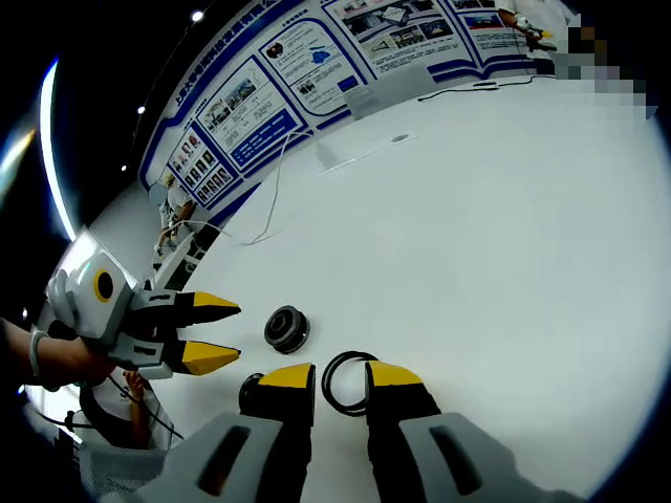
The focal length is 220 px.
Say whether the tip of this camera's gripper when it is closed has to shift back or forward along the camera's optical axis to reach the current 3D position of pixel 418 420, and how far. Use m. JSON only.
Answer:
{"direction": "back", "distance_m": 0.071}

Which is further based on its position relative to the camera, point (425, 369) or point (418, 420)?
point (425, 369)

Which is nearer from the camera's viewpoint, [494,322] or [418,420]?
[418,420]

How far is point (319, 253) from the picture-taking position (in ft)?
0.902

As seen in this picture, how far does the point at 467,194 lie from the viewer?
0.657ft

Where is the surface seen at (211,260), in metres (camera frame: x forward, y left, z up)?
(0.578, 0.379, -0.003)

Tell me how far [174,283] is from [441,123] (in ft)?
8.152

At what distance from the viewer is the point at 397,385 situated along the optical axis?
0.264ft

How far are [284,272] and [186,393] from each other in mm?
248

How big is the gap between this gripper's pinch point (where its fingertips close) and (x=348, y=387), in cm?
3.0

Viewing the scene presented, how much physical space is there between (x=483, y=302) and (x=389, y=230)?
0.430 ft

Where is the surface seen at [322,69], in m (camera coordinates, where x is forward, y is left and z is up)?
(1.493, 0.160, 1.764)

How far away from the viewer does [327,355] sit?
0.165m

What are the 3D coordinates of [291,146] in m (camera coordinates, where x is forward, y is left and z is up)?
(2.215, 0.534, 1.270)

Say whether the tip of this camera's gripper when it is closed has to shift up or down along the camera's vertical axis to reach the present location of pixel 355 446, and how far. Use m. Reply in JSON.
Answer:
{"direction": "down", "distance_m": 0.056}

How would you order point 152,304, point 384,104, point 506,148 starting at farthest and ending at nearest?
point 384,104 → point 506,148 → point 152,304

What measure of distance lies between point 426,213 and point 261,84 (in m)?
2.453

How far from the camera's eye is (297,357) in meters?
0.179

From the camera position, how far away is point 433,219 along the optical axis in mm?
204

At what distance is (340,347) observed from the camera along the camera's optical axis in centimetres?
16.5

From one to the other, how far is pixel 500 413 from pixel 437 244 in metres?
0.144

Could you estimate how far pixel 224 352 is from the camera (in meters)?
0.151

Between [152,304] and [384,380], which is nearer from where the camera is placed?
[384,380]

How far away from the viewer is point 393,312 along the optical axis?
161mm

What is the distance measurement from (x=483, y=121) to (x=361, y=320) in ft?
1.398

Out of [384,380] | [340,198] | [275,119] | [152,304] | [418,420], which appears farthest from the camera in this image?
[275,119]

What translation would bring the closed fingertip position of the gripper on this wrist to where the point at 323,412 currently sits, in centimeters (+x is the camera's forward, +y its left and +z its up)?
(0.6, 1.6, -4.7)
